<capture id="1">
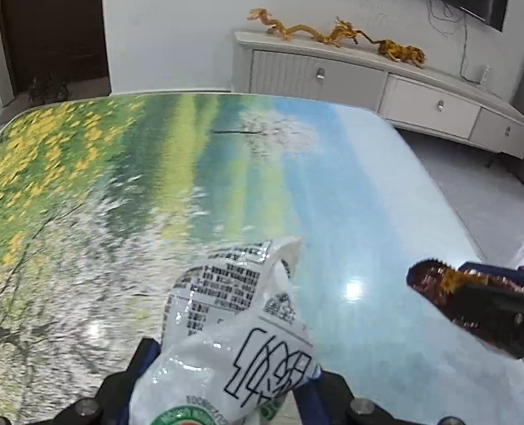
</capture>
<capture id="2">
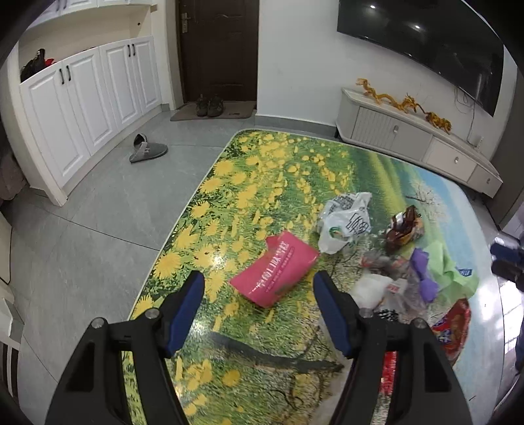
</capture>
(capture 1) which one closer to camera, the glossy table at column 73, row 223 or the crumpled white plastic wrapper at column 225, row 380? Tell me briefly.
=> The crumpled white plastic wrapper is closest.
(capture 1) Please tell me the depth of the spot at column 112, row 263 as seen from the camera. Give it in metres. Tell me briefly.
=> The depth is 0.204 m.
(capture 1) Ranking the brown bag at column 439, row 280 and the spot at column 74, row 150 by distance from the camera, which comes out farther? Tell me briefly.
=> I'd go with the spot at column 74, row 150.
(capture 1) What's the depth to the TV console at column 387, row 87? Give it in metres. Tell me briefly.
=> Maybe 1.279 m.
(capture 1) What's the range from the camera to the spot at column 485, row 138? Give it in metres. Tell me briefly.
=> 1.471 m, roughly.
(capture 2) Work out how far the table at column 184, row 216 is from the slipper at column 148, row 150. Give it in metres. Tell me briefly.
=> Around 1.189 m.
